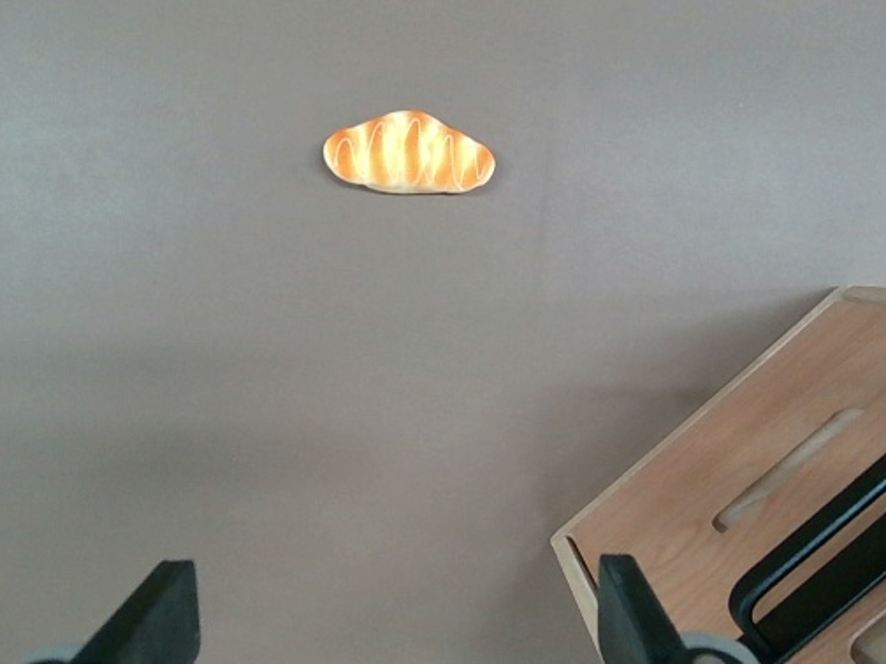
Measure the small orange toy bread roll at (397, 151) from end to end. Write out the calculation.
Physical size ≈ 12.9 cm
Endpoints: (324, 151), (489, 151)
Size in the image = 489 − 324 = 165 px
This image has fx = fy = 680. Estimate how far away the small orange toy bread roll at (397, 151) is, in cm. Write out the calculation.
Distance from the camera = focal length × physical size / size in the image = 680 × 12.9 / 165 = 53.2 cm
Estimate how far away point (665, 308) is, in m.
0.573
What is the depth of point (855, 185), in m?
0.570
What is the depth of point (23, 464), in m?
0.567
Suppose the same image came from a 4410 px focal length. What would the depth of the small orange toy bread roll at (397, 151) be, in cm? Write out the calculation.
Distance from the camera = focal length × physical size / size in the image = 4410 × 12.9 / 165 = 344.8 cm
